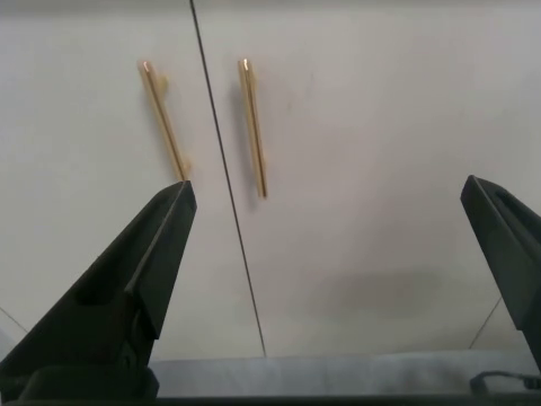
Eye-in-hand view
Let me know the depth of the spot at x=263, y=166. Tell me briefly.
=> The spot at x=263, y=166 lies at roughly 0.357 m from the camera.
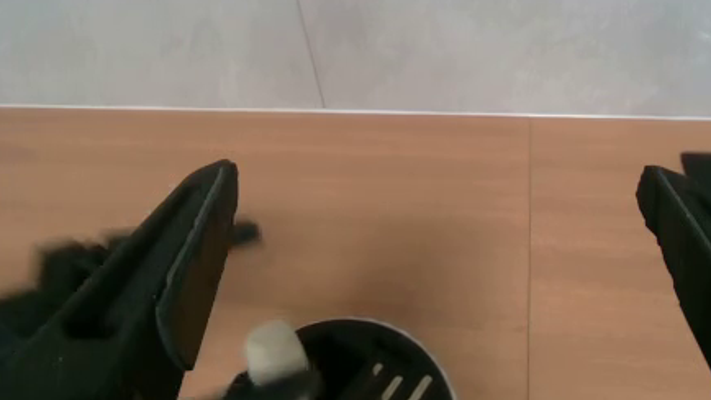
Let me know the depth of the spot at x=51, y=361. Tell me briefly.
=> The spot at x=51, y=361 lies at roughly 0.072 m from the camera.
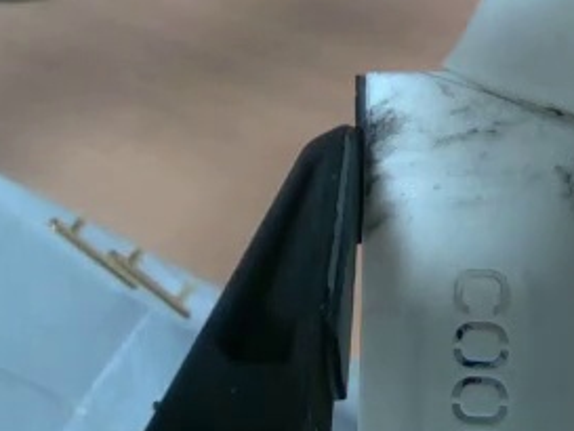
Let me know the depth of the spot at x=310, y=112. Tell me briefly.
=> The spot at x=310, y=112 lies at roughly 0.602 m from the camera.
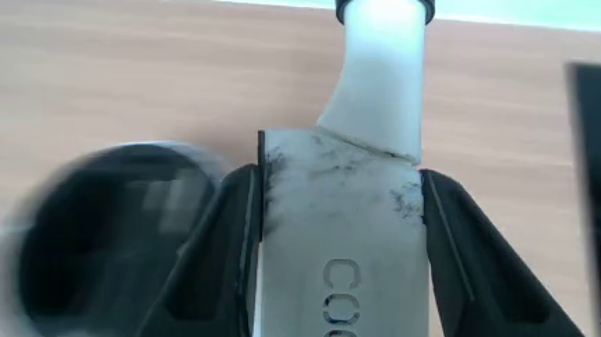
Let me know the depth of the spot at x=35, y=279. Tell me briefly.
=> The spot at x=35, y=279 lies at roughly 0.277 m from the camera.
